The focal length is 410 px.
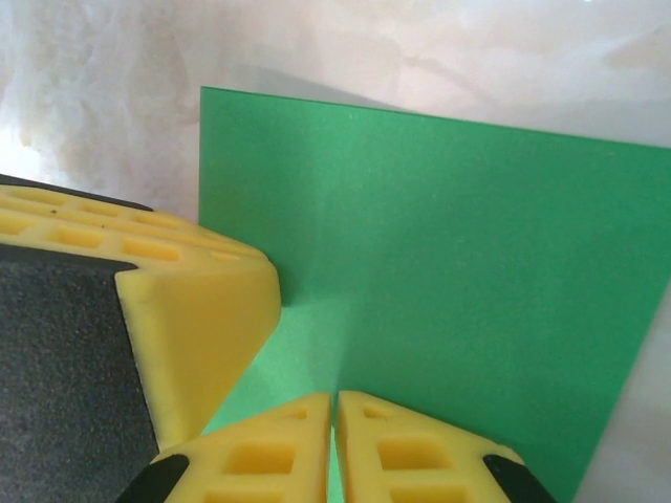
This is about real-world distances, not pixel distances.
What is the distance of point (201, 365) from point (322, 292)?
29mm

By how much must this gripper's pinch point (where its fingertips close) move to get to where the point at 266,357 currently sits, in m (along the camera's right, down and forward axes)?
(-0.018, -0.010, 0.011)

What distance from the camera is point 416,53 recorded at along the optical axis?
7.3 cm

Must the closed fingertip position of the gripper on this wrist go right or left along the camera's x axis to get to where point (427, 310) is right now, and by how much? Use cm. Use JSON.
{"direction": "right", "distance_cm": 1.7}

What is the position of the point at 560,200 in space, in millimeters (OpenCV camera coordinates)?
(34, -8, 63)

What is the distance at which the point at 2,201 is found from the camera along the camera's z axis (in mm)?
80

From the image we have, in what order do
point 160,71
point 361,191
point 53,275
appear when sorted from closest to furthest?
1. point 53,275
2. point 361,191
3. point 160,71

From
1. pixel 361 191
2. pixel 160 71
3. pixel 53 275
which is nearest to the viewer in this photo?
pixel 53 275

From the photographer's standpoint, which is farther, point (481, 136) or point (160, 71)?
point (160, 71)

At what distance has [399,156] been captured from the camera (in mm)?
76

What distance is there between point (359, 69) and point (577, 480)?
82mm

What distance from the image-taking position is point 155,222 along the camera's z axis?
0.103 metres

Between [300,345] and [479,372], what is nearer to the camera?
[479,372]

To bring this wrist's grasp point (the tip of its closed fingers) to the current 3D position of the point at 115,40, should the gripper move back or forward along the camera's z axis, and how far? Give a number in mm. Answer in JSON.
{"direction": "forward", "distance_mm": 29}

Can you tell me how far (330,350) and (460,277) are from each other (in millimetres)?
35

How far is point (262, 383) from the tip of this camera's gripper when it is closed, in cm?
2.3

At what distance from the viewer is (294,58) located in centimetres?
8.8

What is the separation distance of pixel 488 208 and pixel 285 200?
44 mm

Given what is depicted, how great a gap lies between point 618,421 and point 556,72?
54mm

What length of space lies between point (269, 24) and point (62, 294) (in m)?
0.069

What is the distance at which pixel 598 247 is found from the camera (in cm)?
6.1

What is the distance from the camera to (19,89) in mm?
164

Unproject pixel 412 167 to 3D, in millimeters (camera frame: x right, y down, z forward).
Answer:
(14, -16, 75)

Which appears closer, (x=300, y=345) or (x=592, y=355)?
(x=592, y=355)

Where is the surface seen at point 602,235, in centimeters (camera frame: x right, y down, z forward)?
(3.9, -0.3, 6.0)

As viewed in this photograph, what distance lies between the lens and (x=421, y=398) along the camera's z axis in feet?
0.266

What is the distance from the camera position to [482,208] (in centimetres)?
6.9
